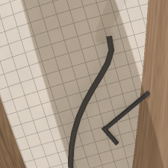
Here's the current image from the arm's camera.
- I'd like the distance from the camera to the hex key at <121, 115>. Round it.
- 0.28m
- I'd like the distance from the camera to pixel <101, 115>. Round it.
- 0.29m
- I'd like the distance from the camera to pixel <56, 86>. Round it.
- 0.28m
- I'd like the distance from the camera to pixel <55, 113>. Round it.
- 0.28m
